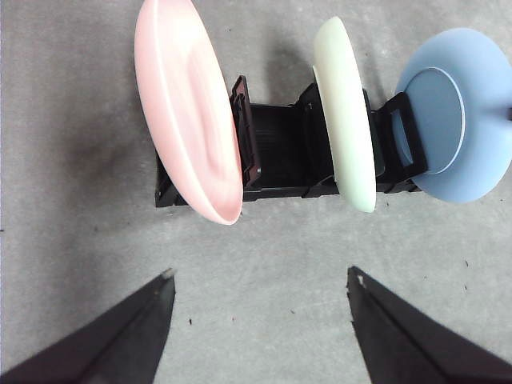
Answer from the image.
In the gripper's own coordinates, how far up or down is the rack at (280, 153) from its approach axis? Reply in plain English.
You'd move 1.4 inches down.
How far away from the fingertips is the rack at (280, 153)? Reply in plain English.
roughly 12.6 inches
